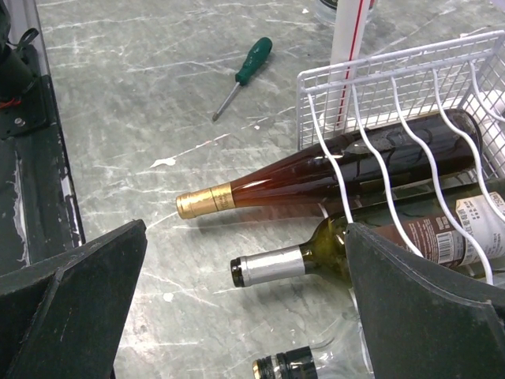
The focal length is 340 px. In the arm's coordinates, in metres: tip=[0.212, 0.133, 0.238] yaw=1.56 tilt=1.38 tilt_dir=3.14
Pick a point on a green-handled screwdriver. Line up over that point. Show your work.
Green-handled screwdriver: at (258, 54)
Going straight down, the gripper lands at: (269, 316)
Error right in the image ≈ -0.008 m
Error up in the image ≈ 0.365 m
Image right, in the arm's axes = (cos(yaw), sin(yaw)) = (cos(1.56), sin(1.56)) = (0.011, 1.000)
Image up, in the arm's axes = (-sin(yaw), cos(yaw)) = (-1.000, 0.011)
Move = error right * image right + error up * image up = -0.008 * (0.011, 1.000) + 0.365 * (-1.000, 0.011) = (-0.365, -0.004) m
Target = tip + move = (0.212, 0.133) + (-0.365, -0.004) = (-0.153, 0.129) m
Length of the move = sqrt((-0.365)^2 + (-0.004)^2) = 0.365 m
Lined up before the move (within 0.02 m)? 0.365 >= 0.02, so no
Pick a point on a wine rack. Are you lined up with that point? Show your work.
Wine rack: at (479, 74)
Going straight down, the gripper lands at: (269, 316)
Error right in the image ≈ 0.225 m
Error up in the image ≈ 0.213 m
Image right, in the arm's axes = (cos(yaw), sin(yaw)) = (cos(1.56), sin(1.56)) = (0.011, 1.000)
Image up, in the arm's axes = (-sin(yaw), cos(yaw)) = (-1.000, 0.011)
Move = error right * image right + error up * image up = 0.225 * (0.011, 1.000) + 0.213 * (-1.000, 0.011) = (-0.211, 0.227) m
Target = tip + move = (0.212, 0.133) + (-0.211, 0.227) = (0.001, 0.360) m
Length of the move = sqrt((-0.211)^2 + 0.227^2) = 0.310 m
Lined up (within 0.02 m)? 0.310 >= 0.02, so no
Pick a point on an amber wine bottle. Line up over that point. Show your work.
Amber wine bottle: at (297, 181)
Going straight down, the gripper lands at: (269, 316)
Error right in the image ≈ 0.035 m
Error up in the image ≈ 0.124 m
Image right, in the arm's axes = (cos(yaw), sin(yaw)) = (cos(1.56), sin(1.56)) = (0.011, 1.000)
Image up, in the arm's axes = (-sin(yaw), cos(yaw)) = (-1.000, 0.011)
Move = error right * image right + error up * image up = 0.035 * (0.011, 1.000) + 0.124 * (-1.000, 0.011) = (-0.124, 0.036) m
Target = tip + move = (0.212, 0.133) + (-0.124, 0.036) = (0.088, 0.169) m
Length of the move = sqrt((-0.124)^2 + 0.036^2) = 0.129 m
Lined up before the move (within 0.02 m)? 0.129 >= 0.02, so no
